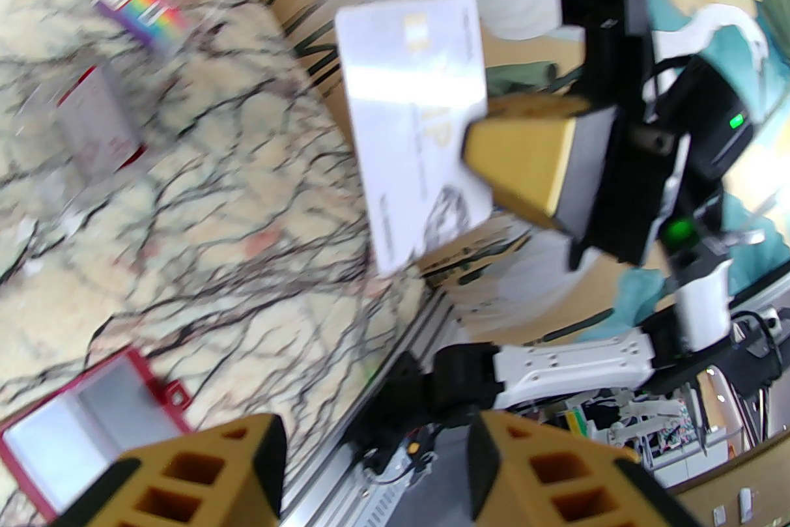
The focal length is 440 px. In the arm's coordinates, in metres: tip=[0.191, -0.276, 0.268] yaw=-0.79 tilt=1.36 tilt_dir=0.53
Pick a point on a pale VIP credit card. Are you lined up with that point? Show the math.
Pale VIP credit card: at (412, 57)
Going straight down, the gripper lands at: (83, 456)
Offset right in the image ≈ -0.020 m, after correcting for the viewing angle (in raw pixels, the point is right of the landing spot)
Offset up in the image ≈ 0.089 m
Image right, in the arm's axes = (cos(yaw), sin(yaw)) = (cos(-0.79), sin(-0.79)) = (0.704, -0.710)
Image up, in the arm's axes = (-sin(yaw), cos(yaw)) = (0.710, 0.704)
Move = offset right · image right + offset up · image up = -0.020 · (0.704, -0.710) + 0.089 · (0.710, 0.704) = (0.049, 0.077) m
Goal = tip + move = (0.191, -0.276) + (0.049, 0.077) = (0.240, -0.199) m
Distance to move = √(0.049² + 0.077²) = 0.091 m
Lined up (within 0.02 m)? 0.091 ≥ 0.02, so no
